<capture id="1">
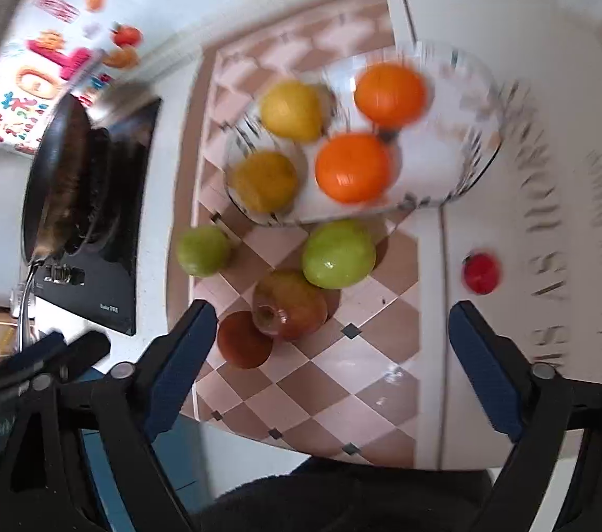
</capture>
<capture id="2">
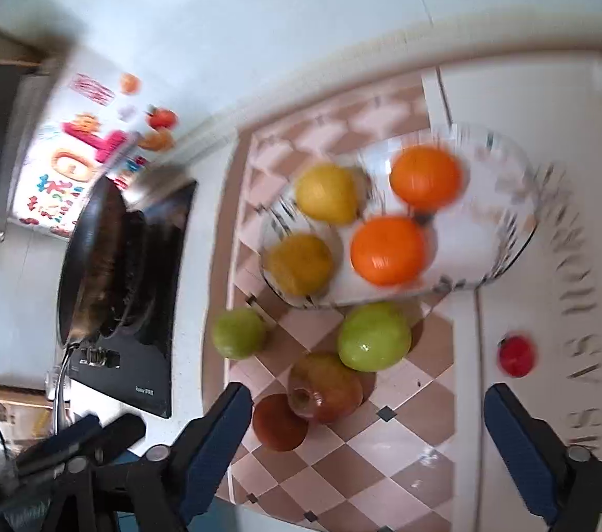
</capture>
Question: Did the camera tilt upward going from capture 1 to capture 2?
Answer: yes

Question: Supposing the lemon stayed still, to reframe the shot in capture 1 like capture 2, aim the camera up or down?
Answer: up

